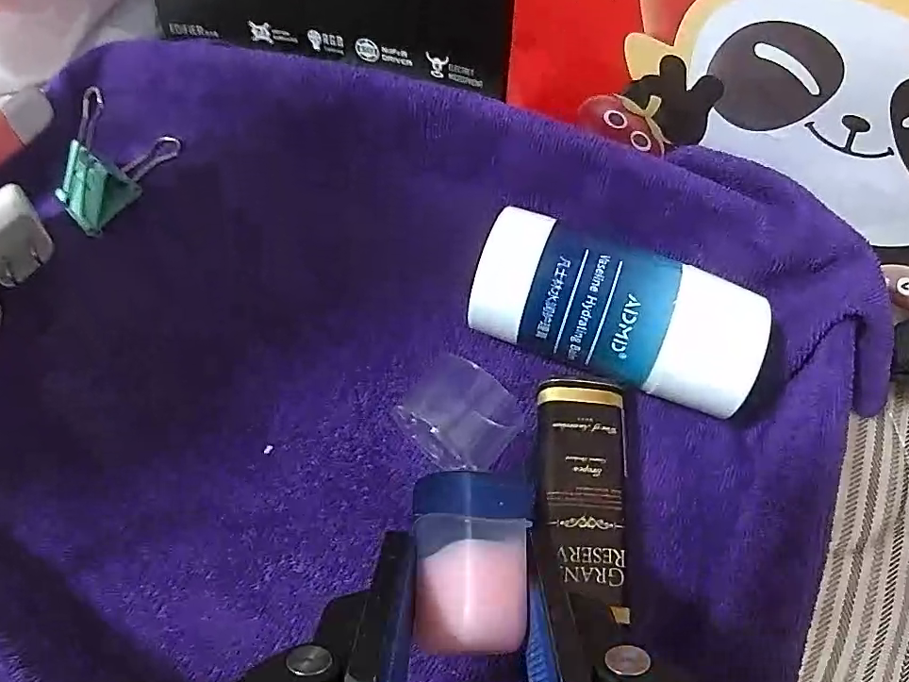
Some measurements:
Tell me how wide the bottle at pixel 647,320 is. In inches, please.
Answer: roughly 1.3 in
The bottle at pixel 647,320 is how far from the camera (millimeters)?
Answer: I'd say 132 mm.
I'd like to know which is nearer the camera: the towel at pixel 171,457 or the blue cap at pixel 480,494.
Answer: The blue cap is closest.
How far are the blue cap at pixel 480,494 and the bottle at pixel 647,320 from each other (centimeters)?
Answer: Approximately 5.9 cm.
